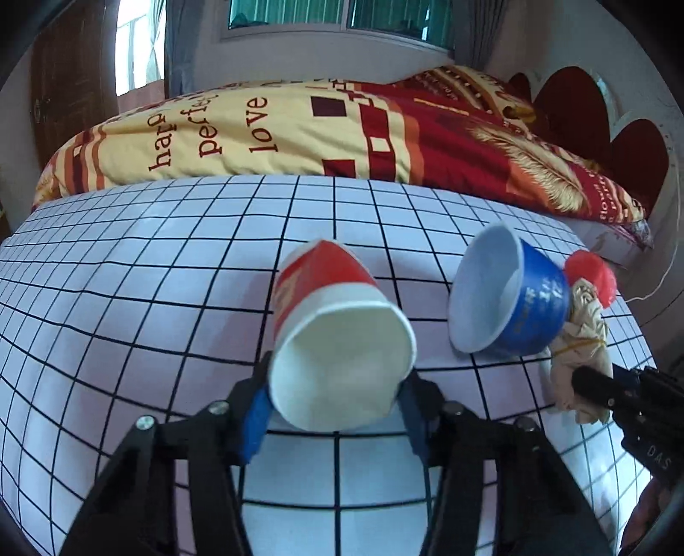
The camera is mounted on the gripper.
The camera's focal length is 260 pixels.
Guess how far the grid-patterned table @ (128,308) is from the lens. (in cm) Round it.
Depth: 15 cm.
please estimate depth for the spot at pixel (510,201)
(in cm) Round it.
Maybe 34 cm.
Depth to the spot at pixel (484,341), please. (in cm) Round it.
Estimated at 13 cm.
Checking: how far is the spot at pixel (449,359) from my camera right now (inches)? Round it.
Maybe 6 in.
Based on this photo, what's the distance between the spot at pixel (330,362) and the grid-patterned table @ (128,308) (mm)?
Just about 168 mm.
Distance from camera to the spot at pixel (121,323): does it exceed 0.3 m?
no
